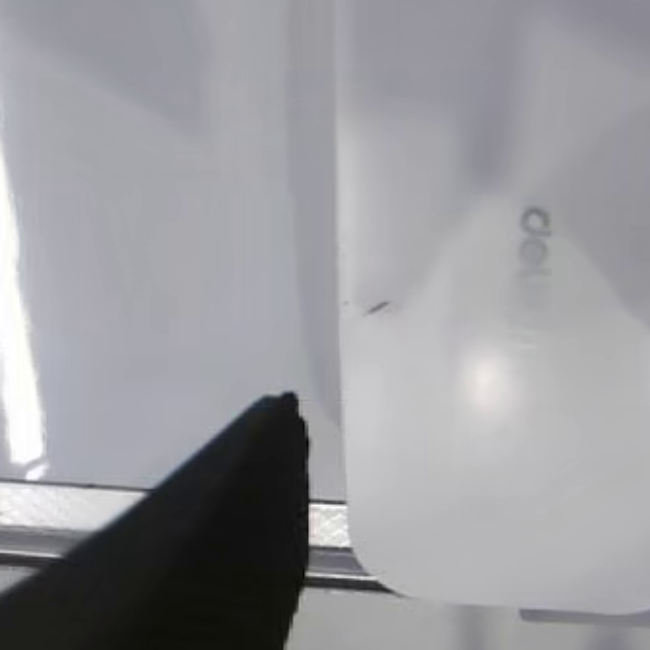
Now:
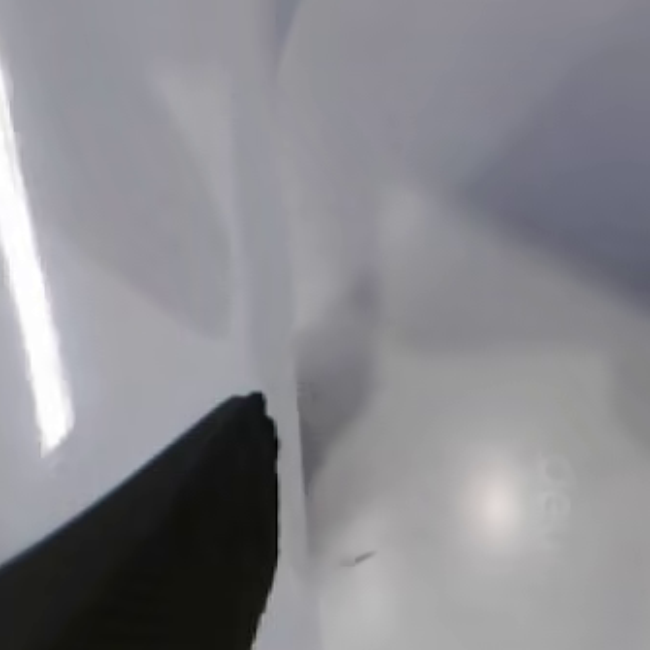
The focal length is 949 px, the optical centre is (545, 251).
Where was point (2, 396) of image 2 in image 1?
[73, 239]
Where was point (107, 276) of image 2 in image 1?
[172, 131]
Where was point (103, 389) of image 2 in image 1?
[159, 233]
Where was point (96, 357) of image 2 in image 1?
[155, 204]
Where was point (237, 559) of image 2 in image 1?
on the gripper
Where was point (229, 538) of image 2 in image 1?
on the gripper
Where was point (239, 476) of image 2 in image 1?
on the gripper
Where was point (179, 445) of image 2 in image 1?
on the gripper
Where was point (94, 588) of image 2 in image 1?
on the gripper
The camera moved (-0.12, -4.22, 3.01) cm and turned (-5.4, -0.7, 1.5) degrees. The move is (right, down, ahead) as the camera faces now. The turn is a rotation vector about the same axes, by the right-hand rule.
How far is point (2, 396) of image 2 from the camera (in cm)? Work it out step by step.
In image 1: (73, 239)
Lens distortion: small
Corrected for the turn = (73, 239) rotated by (5.4, 0.7, -1.5) degrees = (84, 162)
Shift in y = 162 − 396 = -234 px
Pixels from centre = 162 − 251 = -89 px
Depth = (focal length × move down − pixels from centre × move ahead) / shift = (949 × (-4.22) − (-89) × 3.01) / (-234) = (-4004.78 − (-267.89)) / (-234) = -3736.89 / (-234) = 16.0 cm
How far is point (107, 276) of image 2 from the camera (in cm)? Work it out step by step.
In image 1: (172, 131)
Lens distortion: small
Corrected for the turn = (172, 131) rotated by (5.4, 0.7, -1.5) degrees = (175, 49)
Shift in y = 49 − 276 = -227 px
Pixels from centre = 49 − 251 = -202 px
Depth = (focal length × move down − pixels from centre × move ahead) / shift = (949 × (-4.22) − (-202) × 3.01) / (-227) = (-4004.78 − (-608.02)) / (-227) = -3396.76 / (-227) = 15.0 cm
